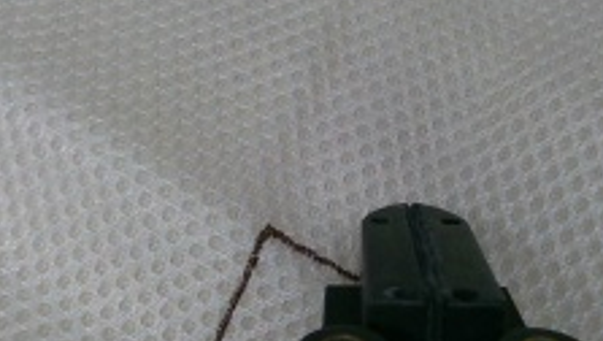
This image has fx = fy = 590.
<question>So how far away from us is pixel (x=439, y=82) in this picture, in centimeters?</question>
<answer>Roughly 14.0 cm</answer>
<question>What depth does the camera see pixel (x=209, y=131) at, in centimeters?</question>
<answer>Roughly 13.9 cm</answer>
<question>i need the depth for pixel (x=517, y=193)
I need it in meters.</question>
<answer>Roughly 0.130 m</answer>
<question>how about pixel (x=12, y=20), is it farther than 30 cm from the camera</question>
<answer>No</answer>
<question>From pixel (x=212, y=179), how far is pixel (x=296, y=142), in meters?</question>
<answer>Roughly 0.021 m</answer>
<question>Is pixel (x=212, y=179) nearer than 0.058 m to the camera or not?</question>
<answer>No</answer>
